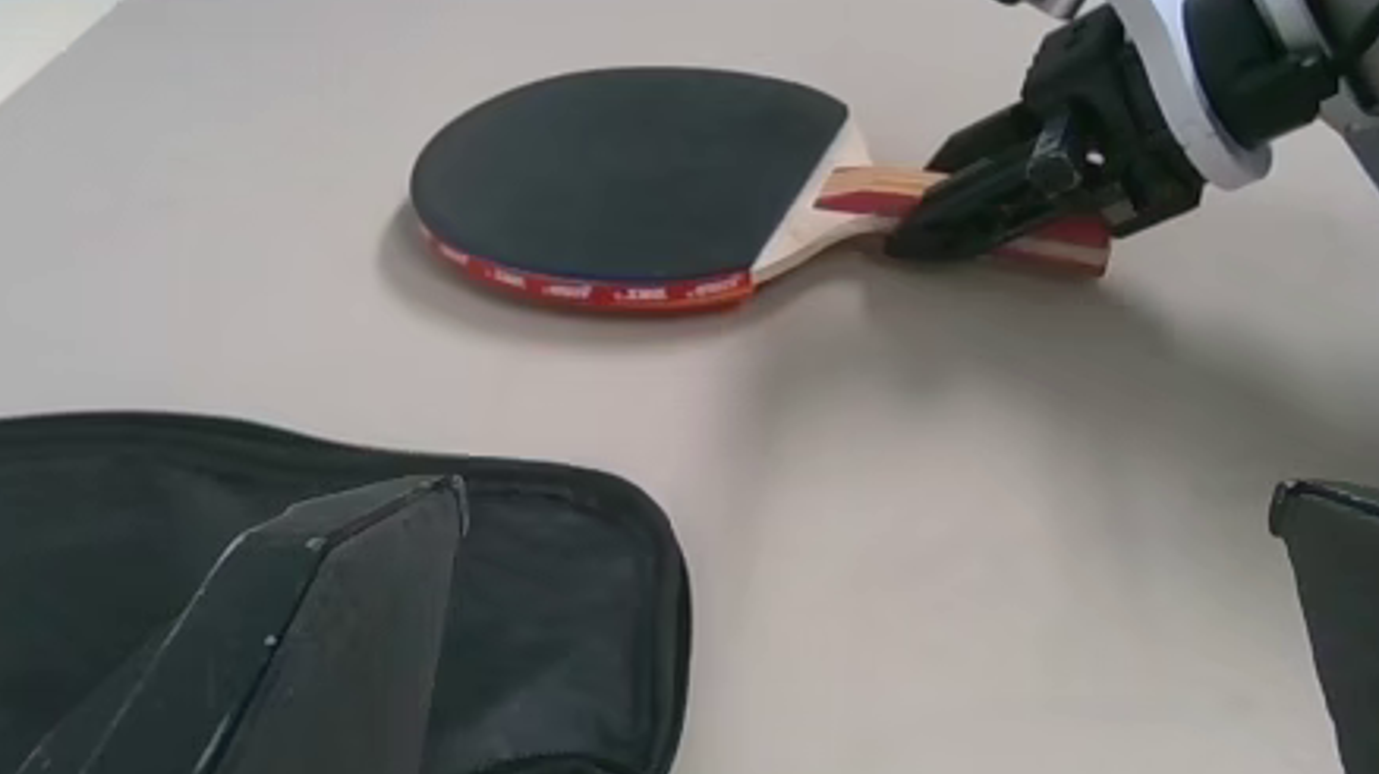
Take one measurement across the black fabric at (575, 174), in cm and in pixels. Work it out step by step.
Real span: about 16.4 cm
Endpoints: (414, 174), (810, 174)
Span in pixels = 810 - 414 = 396 px
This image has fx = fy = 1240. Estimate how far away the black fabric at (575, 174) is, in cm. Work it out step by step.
Depth = focal length * real span / span in pixels = 1240 * 16.4 / 396 = 51.4 cm
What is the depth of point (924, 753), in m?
0.274
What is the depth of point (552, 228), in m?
0.460
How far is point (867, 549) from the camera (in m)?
0.328
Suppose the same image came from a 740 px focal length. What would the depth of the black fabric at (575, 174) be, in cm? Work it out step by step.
Depth = focal length * real span / span in pixels = 740 * 16.4 / 396 = 30.6 cm
